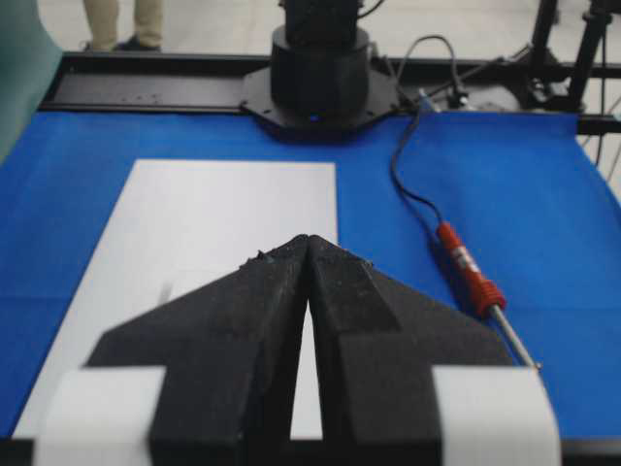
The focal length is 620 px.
Of the pair the spot at <75, 148> and the spot at <620, 274>, the one farther out is the spot at <75, 148>.
The actual distance between the spot at <315, 137> and the spot at <594, 272> is close to 0.324 m.
The distance between the lens and the spot at <167, 126> is 0.717 m.
When the spot at <604, 324> and the spot at <315, 137> are compared by distance to the camera, the closer is the spot at <604, 324>.
From where the picture was taken, the spot at <594, 272> is about 0.510 m away.
The spot at <536, 307> lies at roughly 0.475 m from the camera.
